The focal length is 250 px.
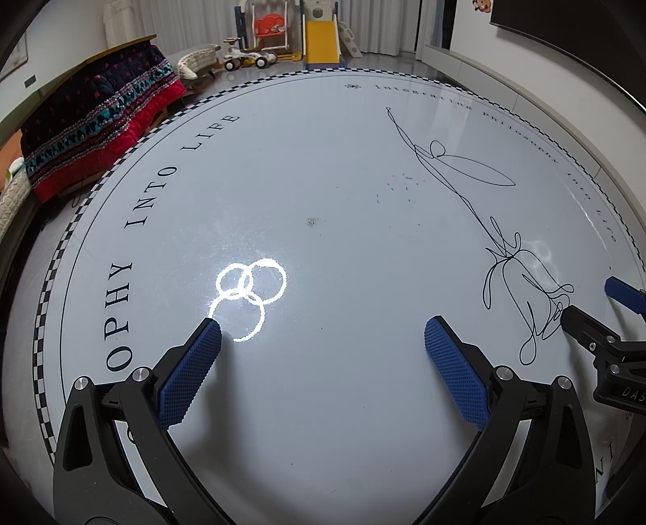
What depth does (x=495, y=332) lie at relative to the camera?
11.2 cm

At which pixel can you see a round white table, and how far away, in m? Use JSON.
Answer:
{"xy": [323, 170], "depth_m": 0.187}

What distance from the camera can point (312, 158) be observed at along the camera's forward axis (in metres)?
0.197

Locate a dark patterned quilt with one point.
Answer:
[93,120]

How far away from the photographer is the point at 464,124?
261 mm

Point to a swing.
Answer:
(274, 28)

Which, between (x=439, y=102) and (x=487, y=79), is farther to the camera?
(x=487, y=79)

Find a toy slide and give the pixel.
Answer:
(320,40)

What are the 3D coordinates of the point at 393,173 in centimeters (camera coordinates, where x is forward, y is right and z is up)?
(18.7, 5.5, 6.8)

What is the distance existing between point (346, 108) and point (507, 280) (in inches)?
9.94

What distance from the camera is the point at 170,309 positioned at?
4.72 inches

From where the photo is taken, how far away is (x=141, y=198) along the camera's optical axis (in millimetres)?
176

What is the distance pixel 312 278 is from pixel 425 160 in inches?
6.11

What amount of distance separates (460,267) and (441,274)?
1.6 centimetres

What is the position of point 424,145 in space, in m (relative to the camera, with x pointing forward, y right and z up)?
(0.217, 0.100, 0.112)

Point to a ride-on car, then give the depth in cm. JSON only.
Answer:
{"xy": [246, 56], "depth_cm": 190.3}

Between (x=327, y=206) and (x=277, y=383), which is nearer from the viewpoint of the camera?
(x=277, y=383)

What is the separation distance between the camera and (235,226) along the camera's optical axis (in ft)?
0.507

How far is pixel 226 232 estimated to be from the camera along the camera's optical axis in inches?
5.97

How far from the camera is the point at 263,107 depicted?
271 mm

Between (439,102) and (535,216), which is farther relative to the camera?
(439,102)

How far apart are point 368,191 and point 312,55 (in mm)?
2543
